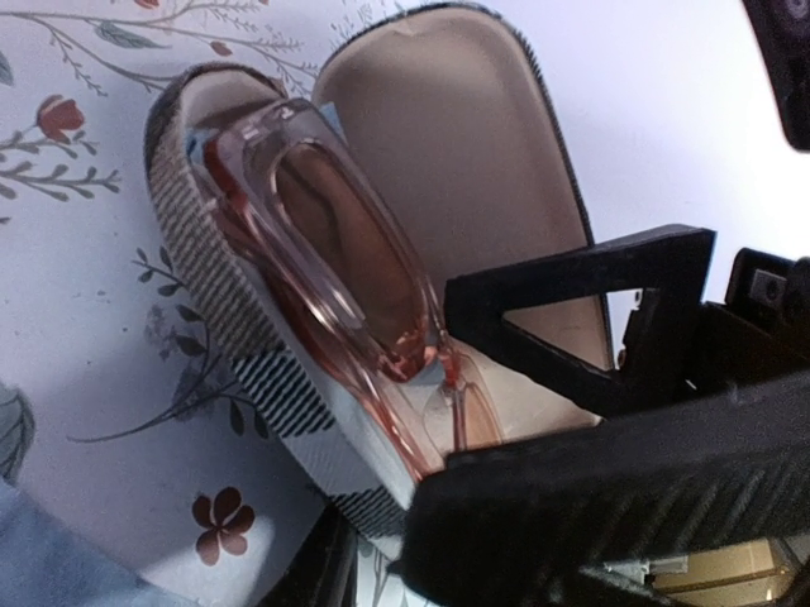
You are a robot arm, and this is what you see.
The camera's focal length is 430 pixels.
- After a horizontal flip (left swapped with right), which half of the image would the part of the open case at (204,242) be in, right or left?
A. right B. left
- A
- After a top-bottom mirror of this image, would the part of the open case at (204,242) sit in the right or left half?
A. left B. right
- A
